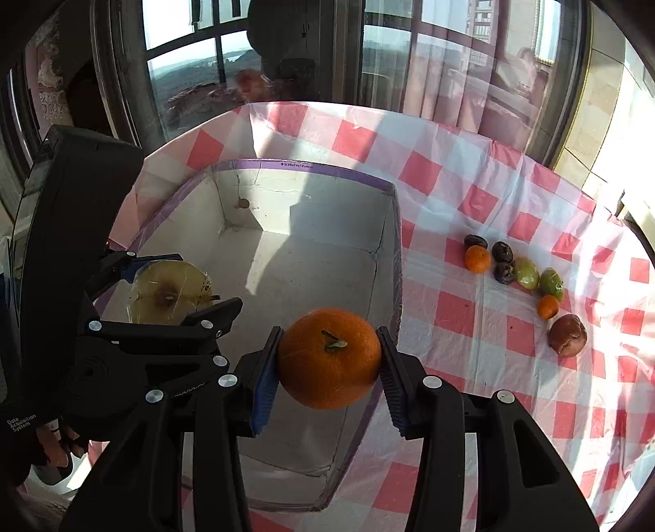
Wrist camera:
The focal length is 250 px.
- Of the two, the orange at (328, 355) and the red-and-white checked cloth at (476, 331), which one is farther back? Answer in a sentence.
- The red-and-white checked cloth is further away.
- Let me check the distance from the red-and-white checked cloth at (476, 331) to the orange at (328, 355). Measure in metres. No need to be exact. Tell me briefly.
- roughly 0.27 metres
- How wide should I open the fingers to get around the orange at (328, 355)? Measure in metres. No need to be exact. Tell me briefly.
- 0.04 metres, roughly.
